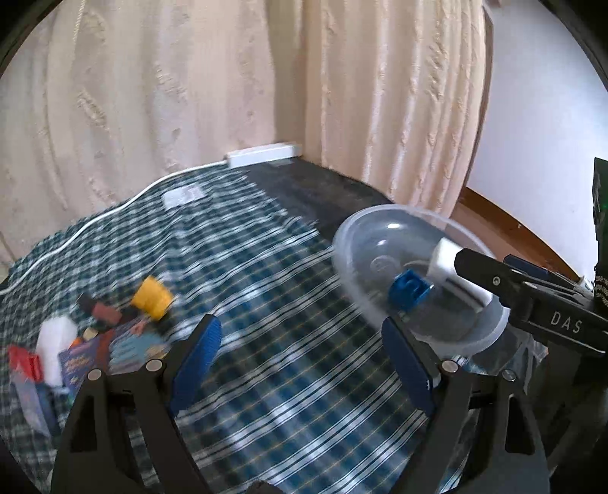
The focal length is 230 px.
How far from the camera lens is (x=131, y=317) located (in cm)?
19.8

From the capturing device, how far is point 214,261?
26.6 centimetres

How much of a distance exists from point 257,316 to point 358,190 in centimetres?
29.3

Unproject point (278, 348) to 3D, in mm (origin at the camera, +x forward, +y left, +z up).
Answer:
(189, 19, -81)

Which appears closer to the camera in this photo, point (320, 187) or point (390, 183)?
point (320, 187)

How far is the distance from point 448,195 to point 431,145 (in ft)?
1.745

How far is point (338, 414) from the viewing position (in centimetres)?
14.6

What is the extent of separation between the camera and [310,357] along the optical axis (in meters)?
0.183

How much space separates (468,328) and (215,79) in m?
0.573

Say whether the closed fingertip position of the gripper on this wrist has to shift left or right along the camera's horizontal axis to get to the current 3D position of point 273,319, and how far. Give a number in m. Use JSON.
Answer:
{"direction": "left", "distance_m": 0.024}

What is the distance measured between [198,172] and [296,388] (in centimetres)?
46.6

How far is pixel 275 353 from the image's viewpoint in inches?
7.27

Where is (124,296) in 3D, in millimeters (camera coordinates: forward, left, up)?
(217, 209, -50)

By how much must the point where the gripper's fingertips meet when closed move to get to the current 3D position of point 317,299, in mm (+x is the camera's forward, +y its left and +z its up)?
(99, -17, -10)

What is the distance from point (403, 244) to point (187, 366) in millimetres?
293

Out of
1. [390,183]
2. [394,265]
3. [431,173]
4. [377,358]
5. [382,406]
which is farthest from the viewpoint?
[431,173]

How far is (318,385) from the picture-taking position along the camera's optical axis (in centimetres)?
16.5

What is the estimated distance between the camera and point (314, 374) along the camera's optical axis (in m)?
0.172

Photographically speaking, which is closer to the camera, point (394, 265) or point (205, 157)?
point (394, 265)

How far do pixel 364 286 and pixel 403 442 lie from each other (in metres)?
0.164

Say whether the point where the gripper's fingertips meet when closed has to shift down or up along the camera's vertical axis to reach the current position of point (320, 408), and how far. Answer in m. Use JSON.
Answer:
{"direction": "down", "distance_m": 0.083}

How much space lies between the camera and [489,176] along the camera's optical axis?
5.483 ft

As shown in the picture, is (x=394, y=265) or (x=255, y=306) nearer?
(x=255, y=306)

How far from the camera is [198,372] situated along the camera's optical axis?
0.079 m

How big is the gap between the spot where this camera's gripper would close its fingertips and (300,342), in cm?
7.6

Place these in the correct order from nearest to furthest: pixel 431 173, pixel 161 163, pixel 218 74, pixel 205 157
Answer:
1. pixel 218 74
2. pixel 161 163
3. pixel 205 157
4. pixel 431 173

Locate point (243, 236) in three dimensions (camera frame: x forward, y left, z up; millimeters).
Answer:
(301, 75, 24)
